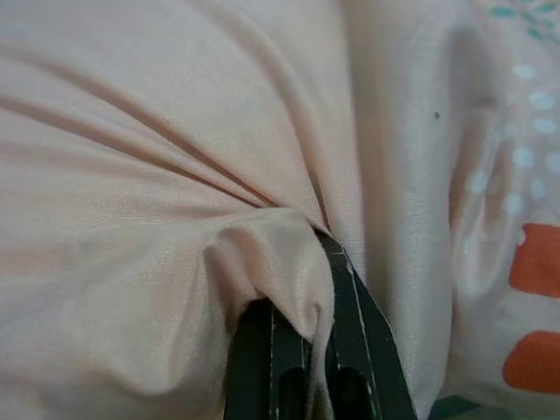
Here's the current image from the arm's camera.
1. Guess how far the spot at (12,139) is from the lens. (Unit: inches)
about 4.0 inches
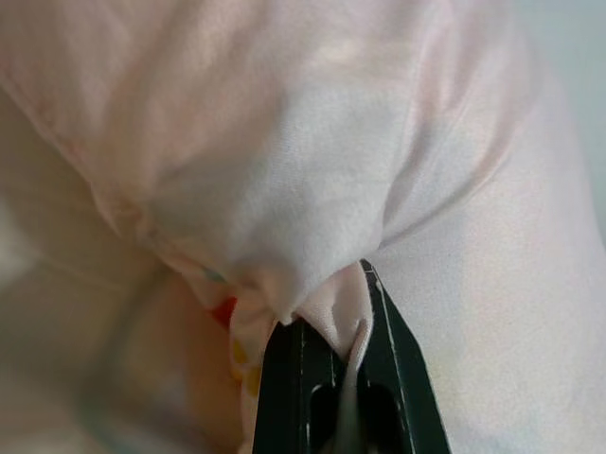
2. Guess how far the spot at (273,172) is from the lens. (Unit: inches)
about 2.7 inches
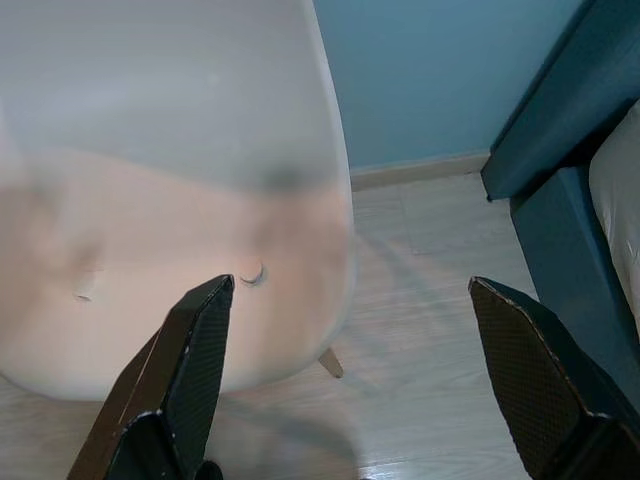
3. Guess how far the spot at (117,249) is from the lens. (Unit: inches)
about 17.5 inches
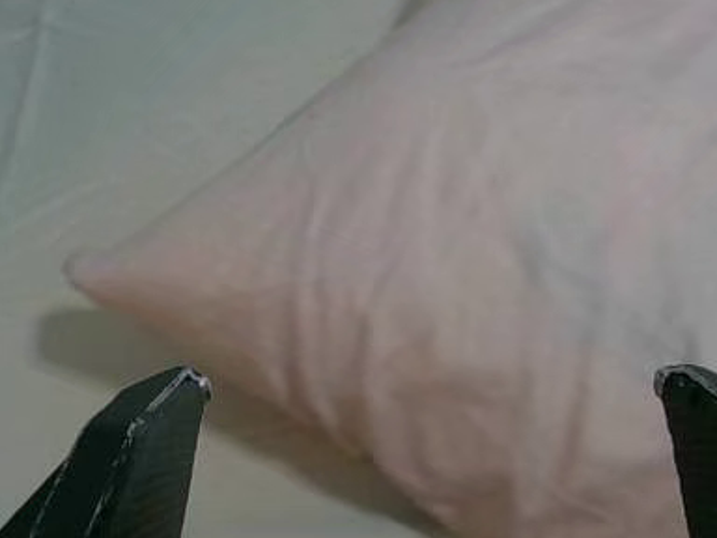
4. Guess how far the spot at (688,116) is from the lens. (Unit: inches)
about 11.9 inches
